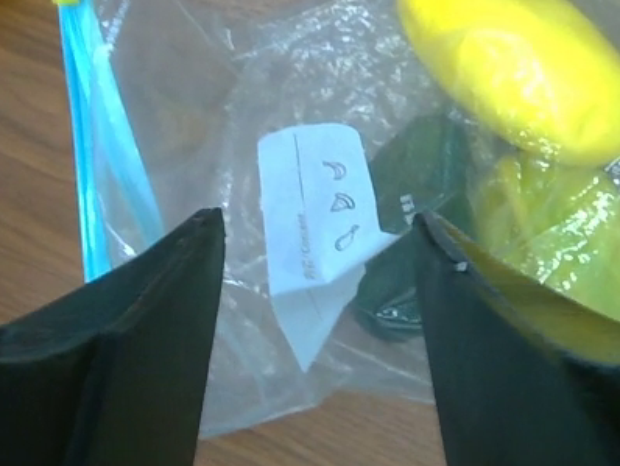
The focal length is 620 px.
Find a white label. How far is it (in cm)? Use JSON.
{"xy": [324, 231], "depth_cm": 20.1}
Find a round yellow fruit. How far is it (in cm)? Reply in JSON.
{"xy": [555, 222], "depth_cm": 22.4}
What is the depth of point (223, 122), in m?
0.330
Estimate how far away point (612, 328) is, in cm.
7.7
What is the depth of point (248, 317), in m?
0.321
